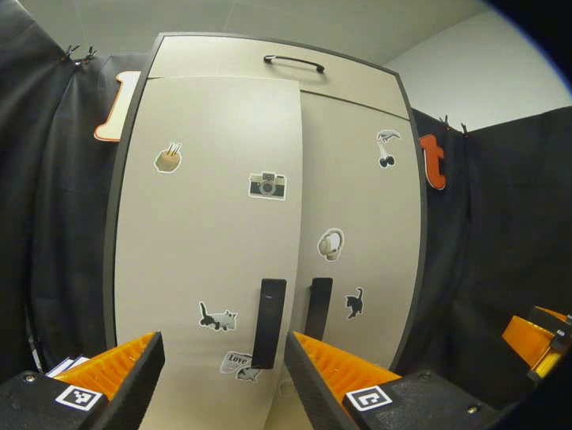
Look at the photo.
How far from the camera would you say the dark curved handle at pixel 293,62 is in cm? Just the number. 39.7
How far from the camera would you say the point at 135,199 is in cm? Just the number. 27.1
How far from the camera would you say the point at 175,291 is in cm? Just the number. 26.4
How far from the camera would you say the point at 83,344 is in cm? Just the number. 49.6
